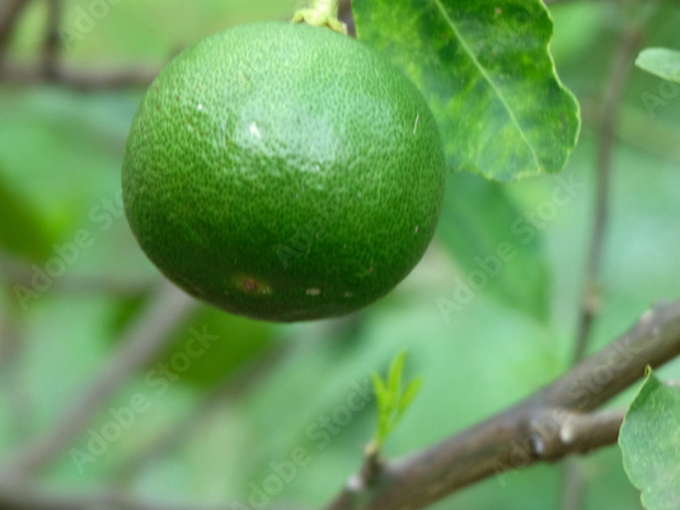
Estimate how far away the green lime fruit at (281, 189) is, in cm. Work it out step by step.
Edge pixels: (120, 177), (444, 175)
Actual span ≈ 4.7 cm
Apparent span = sqrt((444 - 120)^2 + (177 - 175)^2) = 324 px
Focal length ≈ 3920 px
Distance = focal length * actual span / apparent span = 3920 * 4.7 / 324 = 56.9 cm
